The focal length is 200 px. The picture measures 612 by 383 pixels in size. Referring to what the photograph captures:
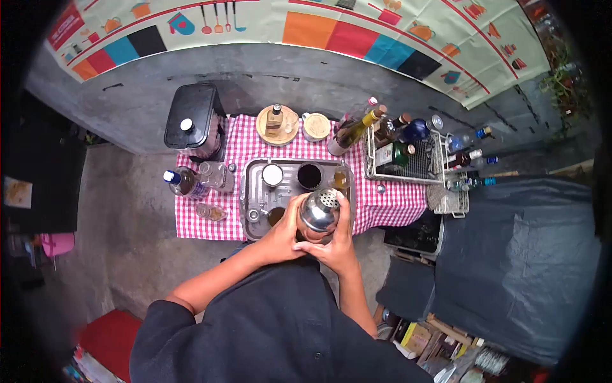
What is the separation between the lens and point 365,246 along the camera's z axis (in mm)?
1512

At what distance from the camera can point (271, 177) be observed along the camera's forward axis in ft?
1.961

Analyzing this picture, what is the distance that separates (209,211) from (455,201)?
3.828 feet

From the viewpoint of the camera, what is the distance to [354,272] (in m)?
0.343

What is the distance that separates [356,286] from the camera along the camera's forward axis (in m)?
0.347

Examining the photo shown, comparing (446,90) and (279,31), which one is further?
(446,90)

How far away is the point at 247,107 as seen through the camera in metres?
0.694

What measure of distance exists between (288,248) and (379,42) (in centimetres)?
50.2

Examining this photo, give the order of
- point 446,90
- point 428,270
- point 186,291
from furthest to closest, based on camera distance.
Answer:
1. point 428,270
2. point 446,90
3. point 186,291

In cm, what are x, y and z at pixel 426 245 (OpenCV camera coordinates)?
(75.6, 33.6, 104.0)

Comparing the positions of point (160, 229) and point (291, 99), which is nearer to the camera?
point (291, 99)

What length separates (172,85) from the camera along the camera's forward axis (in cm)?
47.1

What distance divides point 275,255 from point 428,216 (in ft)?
3.304

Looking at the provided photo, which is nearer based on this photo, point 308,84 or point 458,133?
point 308,84

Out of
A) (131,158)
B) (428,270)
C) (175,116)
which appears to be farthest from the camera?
(131,158)

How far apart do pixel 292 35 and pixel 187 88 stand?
33.2 cm

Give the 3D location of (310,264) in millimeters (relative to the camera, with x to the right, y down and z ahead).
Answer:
(8, 163, 426)

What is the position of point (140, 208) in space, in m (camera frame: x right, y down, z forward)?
(-1.356, 0.134, 1.170)

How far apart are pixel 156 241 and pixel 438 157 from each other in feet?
6.403

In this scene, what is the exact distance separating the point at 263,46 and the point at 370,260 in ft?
5.263

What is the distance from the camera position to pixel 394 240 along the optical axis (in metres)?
1.357

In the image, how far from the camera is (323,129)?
70.4cm

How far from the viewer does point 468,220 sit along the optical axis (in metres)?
0.796
